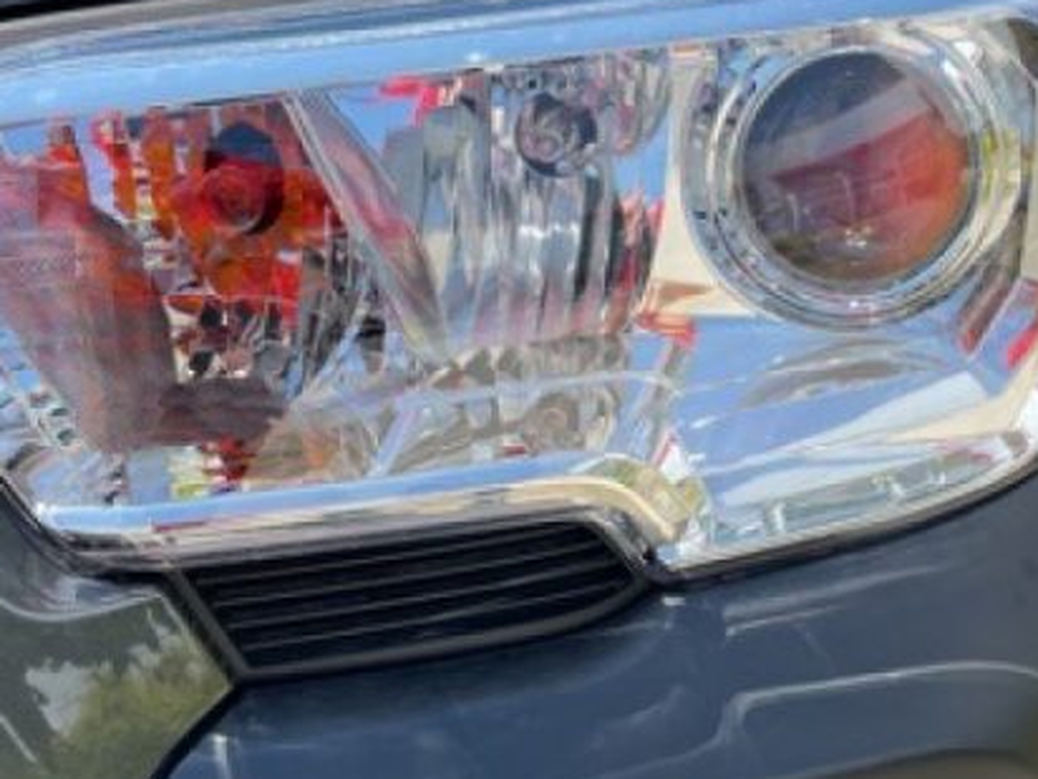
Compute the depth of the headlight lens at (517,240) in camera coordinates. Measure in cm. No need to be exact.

That's 117 centimetres.

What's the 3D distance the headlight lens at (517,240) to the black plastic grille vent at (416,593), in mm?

Roughly 137 millimetres.

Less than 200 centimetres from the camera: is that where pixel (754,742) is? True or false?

True

